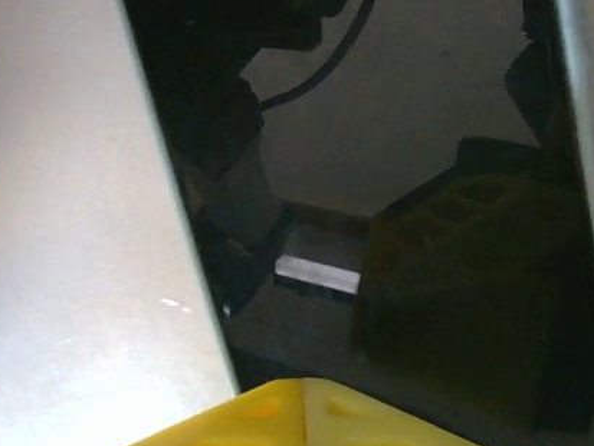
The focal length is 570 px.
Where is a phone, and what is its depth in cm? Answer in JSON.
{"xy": [355, 30], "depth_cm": 9.0}
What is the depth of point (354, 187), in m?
0.098
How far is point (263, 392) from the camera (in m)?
0.085
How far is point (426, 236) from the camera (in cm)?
9.5
